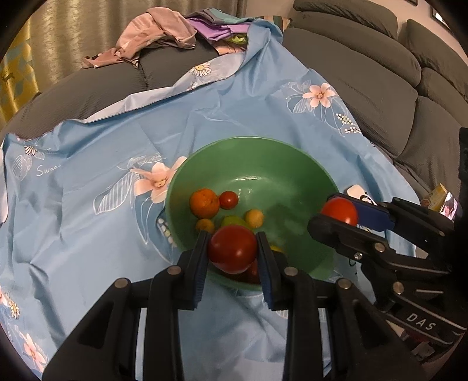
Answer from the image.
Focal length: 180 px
If the image is split into two equal columns numbered 0 and 1 from the left, which holds the blue floral cloth at (88, 182), column 1 or column 0?
a) column 1 b) column 0
b
Using a depth slice that isolates whichever of the yellowish fruit at (254, 217) and the large red tomato at (232, 252) is nearer, would the slice exclude the large red tomato at (232, 252)?
a) yes b) no
b
